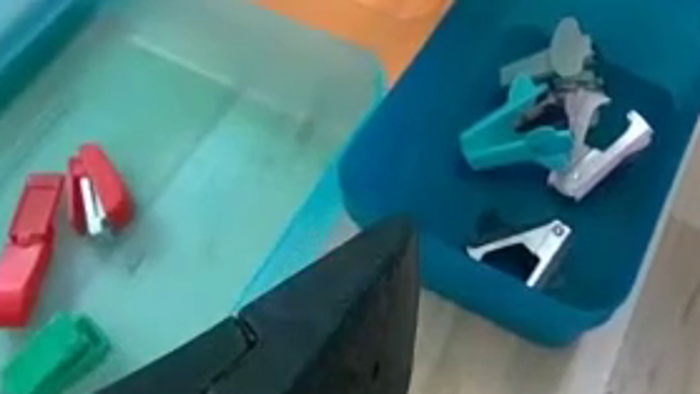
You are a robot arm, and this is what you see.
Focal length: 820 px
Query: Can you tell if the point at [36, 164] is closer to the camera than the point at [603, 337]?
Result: No
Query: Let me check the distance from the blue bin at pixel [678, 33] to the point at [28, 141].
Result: Approximately 32.6 cm
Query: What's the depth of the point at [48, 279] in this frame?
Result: Approximately 39.2 cm
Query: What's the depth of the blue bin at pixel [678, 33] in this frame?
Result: Approximately 39.6 cm
